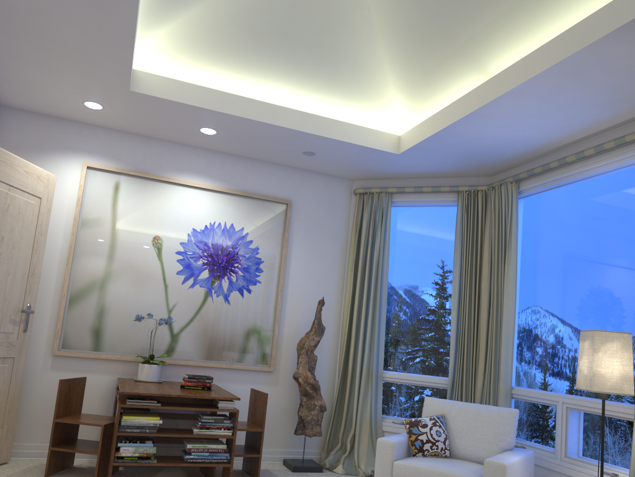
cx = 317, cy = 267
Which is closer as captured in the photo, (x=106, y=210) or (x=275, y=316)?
(x=106, y=210)

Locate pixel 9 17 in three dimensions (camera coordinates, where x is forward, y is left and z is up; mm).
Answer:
(2825, 1584, 1289)

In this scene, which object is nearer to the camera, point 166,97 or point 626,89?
point 626,89

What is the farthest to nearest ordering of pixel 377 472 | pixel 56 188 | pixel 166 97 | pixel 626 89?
pixel 56 188 > pixel 166 97 > pixel 377 472 > pixel 626 89

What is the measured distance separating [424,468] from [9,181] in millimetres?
3146

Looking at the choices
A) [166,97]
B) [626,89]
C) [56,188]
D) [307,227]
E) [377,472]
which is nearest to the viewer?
[626,89]

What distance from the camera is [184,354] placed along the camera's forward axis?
171 inches

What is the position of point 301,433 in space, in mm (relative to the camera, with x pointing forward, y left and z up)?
(4361, 126, -1310)

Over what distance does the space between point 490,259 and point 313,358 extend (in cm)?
162

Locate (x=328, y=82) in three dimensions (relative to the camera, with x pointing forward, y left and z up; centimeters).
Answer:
(397, -8, 134)

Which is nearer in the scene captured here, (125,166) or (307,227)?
(125,166)

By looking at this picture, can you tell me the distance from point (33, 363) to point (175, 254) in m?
1.28

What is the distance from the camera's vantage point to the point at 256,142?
430 cm

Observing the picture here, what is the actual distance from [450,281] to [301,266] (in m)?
1.28

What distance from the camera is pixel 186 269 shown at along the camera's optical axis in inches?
173

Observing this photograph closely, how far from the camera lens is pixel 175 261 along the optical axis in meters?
4.38

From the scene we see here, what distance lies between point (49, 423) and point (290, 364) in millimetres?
1866

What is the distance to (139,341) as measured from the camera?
4224 mm

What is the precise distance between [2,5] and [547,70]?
9.10 ft

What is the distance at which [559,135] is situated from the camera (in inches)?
142

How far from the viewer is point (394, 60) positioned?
3.82m

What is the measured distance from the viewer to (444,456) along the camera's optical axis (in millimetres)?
3488

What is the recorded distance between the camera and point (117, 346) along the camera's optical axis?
4.16 metres
